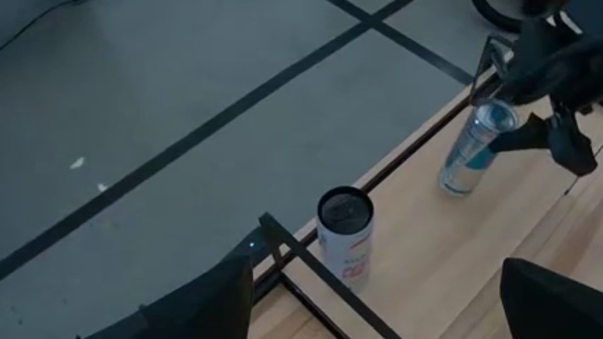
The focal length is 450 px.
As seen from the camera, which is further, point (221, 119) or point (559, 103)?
point (221, 119)

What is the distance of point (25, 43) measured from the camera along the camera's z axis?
233.1 centimetres

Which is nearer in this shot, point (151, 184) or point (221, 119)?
point (151, 184)

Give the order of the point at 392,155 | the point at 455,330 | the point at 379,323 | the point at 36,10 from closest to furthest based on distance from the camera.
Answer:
the point at 379,323
the point at 455,330
the point at 392,155
the point at 36,10

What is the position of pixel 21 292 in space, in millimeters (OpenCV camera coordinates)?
(-920, 410, 1545)

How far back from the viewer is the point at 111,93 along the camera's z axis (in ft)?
6.841

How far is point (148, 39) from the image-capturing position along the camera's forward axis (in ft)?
7.529

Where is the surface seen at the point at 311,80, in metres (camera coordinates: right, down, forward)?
(0.053, -0.394, 2.055)

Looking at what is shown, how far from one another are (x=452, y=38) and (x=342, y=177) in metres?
1.005

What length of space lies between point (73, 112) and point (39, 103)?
182 mm

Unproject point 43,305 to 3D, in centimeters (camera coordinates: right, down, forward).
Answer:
(-83.6, 44.5, 151.3)

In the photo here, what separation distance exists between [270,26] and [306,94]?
51.7 cm

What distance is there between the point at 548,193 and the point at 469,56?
164.6cm

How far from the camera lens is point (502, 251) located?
552mm

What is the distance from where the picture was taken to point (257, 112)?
195.8 centimetres

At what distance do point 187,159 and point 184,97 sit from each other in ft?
1.155

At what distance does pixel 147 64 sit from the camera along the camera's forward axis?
2191mm

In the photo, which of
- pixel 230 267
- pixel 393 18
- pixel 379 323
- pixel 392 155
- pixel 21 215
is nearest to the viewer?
pixel 230 267

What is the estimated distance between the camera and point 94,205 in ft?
5.684

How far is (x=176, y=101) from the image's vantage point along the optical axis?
6.662 ft

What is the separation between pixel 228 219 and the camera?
64.90 inches

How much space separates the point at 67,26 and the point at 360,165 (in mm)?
1667
